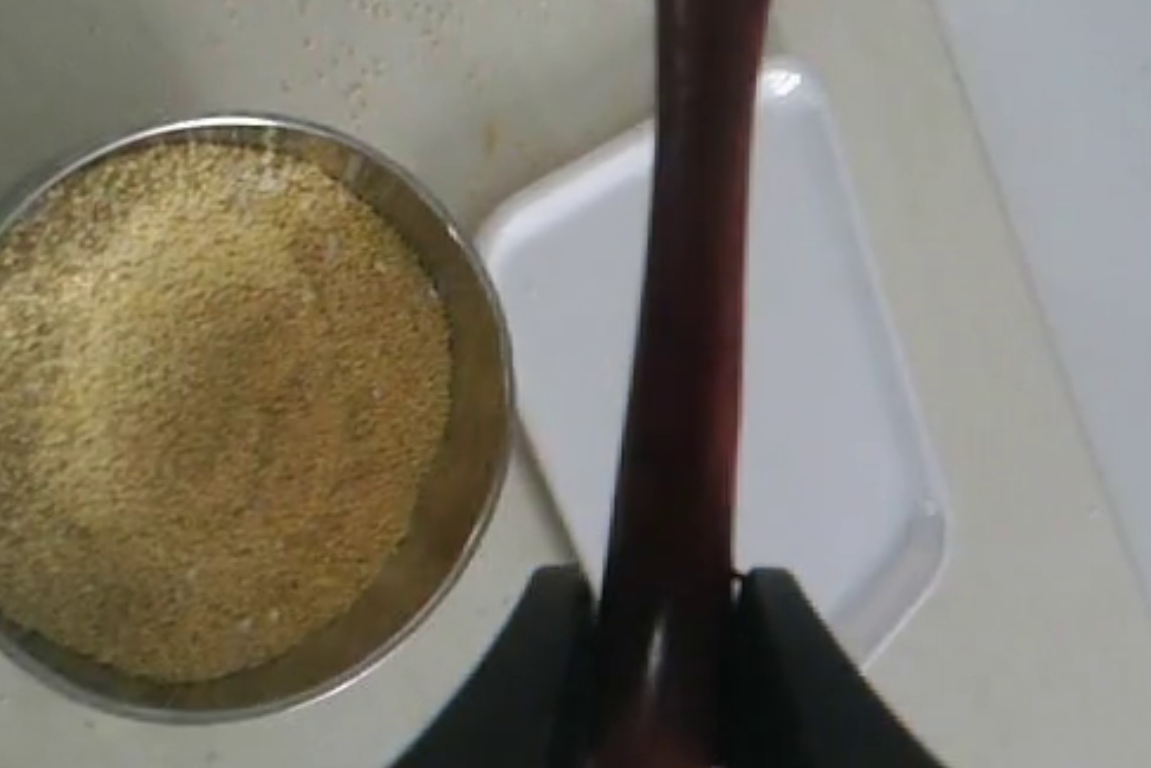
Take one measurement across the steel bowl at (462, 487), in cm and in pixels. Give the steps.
Actual size: about 13.4 cm
Edge pixels: (215, 116), (215, 719)
Size in pixels = 719 - 116 = 603 px
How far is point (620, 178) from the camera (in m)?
0.42
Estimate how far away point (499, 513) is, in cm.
39.1
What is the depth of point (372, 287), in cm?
30.8
